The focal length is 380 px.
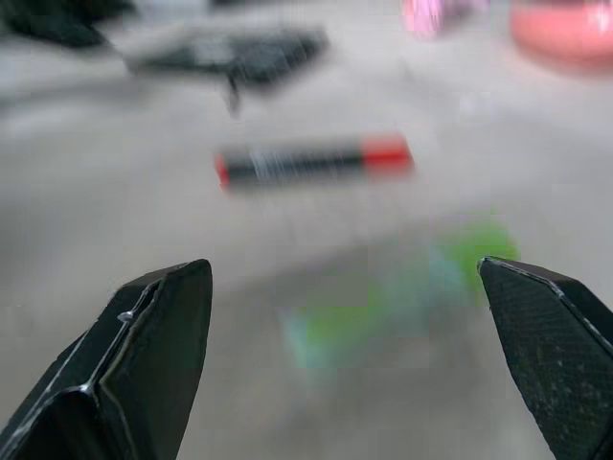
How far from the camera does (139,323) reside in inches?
2.52

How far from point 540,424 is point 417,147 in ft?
0.673

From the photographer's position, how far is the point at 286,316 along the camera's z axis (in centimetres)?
15.0

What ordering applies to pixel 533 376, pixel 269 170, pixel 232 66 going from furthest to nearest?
pixel 232 66
pixel 269 170
pixel 533 376

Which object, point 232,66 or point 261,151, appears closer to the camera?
point 261,151

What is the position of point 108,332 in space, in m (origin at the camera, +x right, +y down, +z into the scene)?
(-0.032, 0.017, 0.062)

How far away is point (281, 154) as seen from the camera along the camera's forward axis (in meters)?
0.234

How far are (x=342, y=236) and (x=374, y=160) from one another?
0.070 metres

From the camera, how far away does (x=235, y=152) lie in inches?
10.31

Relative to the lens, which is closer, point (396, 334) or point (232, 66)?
point (396, 334)

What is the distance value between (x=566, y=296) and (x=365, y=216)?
5.42 inches

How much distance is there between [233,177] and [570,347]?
0.197 m

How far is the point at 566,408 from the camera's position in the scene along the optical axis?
0.217 feet

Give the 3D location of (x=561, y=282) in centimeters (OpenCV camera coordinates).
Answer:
(5.0, 1.0, 7.2)

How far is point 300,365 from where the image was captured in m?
0.133

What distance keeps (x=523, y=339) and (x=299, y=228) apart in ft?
0.431

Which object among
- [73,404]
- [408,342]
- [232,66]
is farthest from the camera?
[232,66]

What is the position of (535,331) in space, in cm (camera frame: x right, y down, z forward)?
(4.7, 2.0, 7.5)

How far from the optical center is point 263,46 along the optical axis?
428 millimetres

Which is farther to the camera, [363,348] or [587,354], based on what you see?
[363,348]

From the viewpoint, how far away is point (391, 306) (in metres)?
0.150

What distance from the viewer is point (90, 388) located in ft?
0.179
